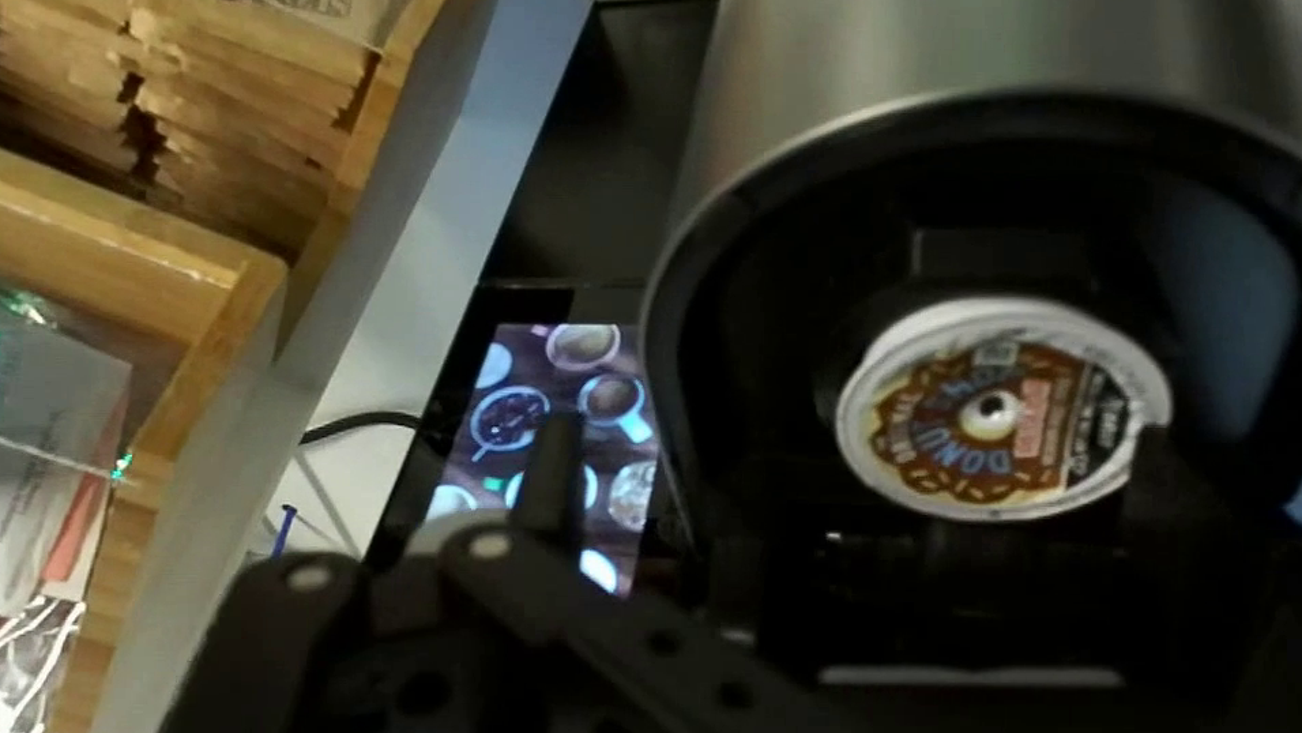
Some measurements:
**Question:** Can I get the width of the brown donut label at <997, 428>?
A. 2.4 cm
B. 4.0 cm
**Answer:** B. 4.0 cm

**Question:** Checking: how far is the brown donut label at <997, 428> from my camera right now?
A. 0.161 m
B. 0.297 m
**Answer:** A. 0.161 m

